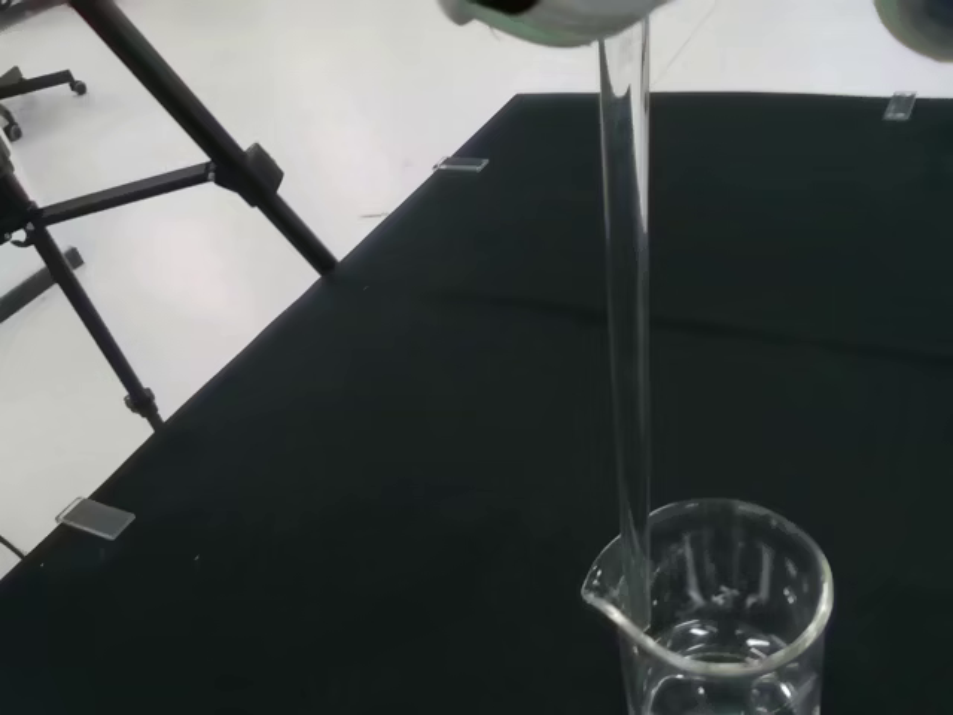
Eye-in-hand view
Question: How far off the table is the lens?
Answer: 32.8cm

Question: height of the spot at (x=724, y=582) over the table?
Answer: 6.2cm

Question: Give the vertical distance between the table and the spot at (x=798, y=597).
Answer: 8.0cm

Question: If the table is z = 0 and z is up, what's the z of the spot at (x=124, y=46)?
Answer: 17.9cm

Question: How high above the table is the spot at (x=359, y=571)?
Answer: 0.0cm

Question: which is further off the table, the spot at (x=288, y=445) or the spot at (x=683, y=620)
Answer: The spot at (x=683, y=620)

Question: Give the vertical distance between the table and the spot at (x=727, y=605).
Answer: 5.1cm

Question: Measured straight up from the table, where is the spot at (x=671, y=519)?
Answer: 9.3cm

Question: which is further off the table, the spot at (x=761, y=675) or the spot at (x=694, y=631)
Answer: The spot at (x=761, y=675)

